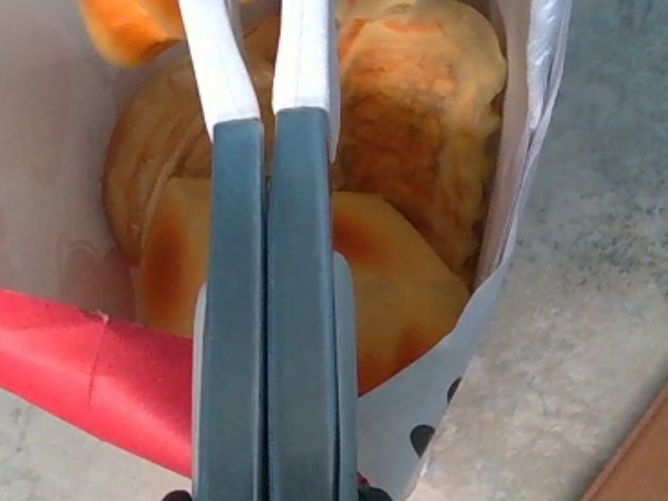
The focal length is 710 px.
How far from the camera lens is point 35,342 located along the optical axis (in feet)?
0.370

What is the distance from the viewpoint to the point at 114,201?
0.250 meters

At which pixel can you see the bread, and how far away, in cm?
(413,91), 25.0 cm

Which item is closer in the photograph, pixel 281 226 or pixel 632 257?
pixel 281 226

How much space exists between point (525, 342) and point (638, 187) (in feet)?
0.316

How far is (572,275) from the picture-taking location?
358 millimetres

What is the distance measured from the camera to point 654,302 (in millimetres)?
349

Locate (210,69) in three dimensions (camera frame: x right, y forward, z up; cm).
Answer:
(-1.8, 10.5, 2.7)

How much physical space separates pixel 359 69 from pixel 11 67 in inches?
4.49

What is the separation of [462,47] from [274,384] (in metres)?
0.185

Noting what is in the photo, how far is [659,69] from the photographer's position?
1.258 feet

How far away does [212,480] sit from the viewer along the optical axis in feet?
0.272

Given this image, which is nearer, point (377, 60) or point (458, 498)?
point (377, 60)

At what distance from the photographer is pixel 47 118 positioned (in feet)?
0.727

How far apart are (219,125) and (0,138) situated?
128mm

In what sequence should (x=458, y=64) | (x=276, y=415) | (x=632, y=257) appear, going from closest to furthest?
(x=276, y=415)
(x=458, y=64)
(x=632, y=257)

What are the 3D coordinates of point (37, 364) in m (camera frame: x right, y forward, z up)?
(-0.049, 0.113, -0.019)

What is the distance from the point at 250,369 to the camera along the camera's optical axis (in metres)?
0.088
